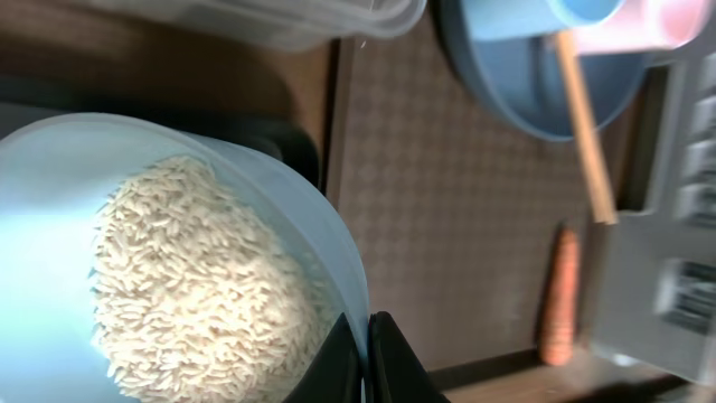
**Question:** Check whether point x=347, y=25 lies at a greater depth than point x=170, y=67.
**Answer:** no

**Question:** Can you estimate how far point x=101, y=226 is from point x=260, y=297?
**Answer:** about 6 cm

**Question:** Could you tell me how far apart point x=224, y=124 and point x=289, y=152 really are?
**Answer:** about 4 cm

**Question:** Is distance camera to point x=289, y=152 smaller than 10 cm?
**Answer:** no

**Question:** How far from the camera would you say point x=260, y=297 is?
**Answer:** about 13 cm

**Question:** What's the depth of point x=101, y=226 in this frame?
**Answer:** about 13 cm

